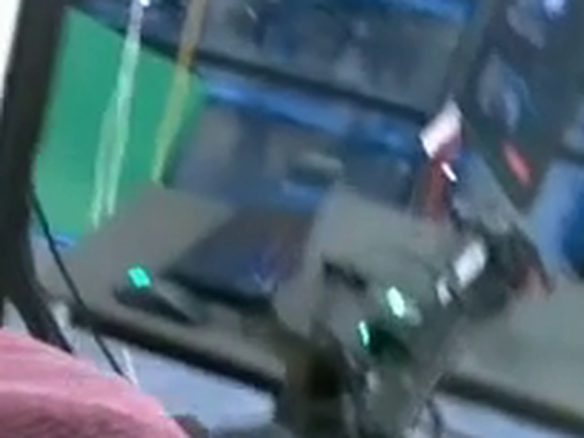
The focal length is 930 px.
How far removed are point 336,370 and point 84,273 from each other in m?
0.700

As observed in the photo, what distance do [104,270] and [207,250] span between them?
0.205 m

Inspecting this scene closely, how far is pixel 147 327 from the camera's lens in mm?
1200

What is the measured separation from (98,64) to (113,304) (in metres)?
2.332

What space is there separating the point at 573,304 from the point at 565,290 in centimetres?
5.1

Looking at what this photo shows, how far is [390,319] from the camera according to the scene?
2.250 feet

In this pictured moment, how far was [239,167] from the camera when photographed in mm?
3560

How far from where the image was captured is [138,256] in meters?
1.363

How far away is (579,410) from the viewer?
1146 mm

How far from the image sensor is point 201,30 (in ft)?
11.652

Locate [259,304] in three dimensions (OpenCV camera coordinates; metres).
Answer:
(-0.049, 0.120, 1.314)

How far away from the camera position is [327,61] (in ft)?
11.628

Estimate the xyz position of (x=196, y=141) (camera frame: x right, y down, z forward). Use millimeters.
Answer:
(-368, -288, 3547)

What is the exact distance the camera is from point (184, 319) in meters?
1.228

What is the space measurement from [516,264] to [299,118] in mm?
2695

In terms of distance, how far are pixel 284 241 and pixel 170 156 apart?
208.1 centimetres

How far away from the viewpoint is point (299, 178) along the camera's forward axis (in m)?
3.562

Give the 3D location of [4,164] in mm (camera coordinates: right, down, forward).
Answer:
(-237, -46, 749)
